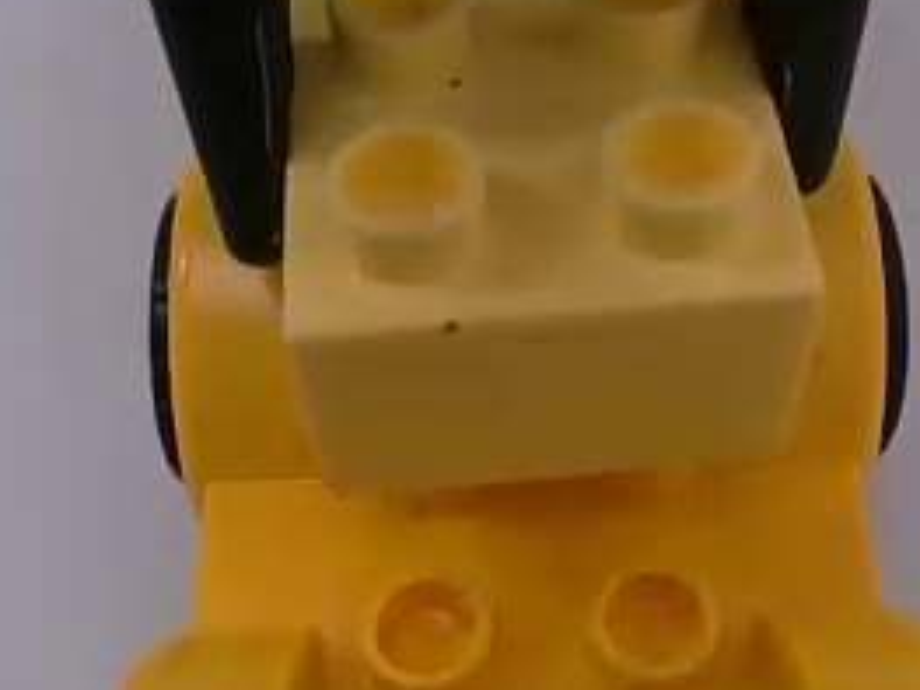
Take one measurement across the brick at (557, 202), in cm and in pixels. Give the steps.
Real size ≈ 3.2 cm
Edge pixels: (285, 228), (794, 180)
Size in pixels = √((794 - 285)² + (228 - 180)²) = 511 px
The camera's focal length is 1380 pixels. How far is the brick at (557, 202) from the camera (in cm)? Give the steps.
Distance from the camera = focal length · real size / size in pixels = 1380 · 3.2 / 511 = 8.6 cm
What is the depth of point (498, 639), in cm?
9.1
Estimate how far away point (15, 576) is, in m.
0.121
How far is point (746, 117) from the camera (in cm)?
8.9
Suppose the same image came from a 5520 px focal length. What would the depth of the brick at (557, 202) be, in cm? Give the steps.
Distance from the camera = focal length · real size / size in pixels = 5520 · 3.2 / 511 = 34.6 cm
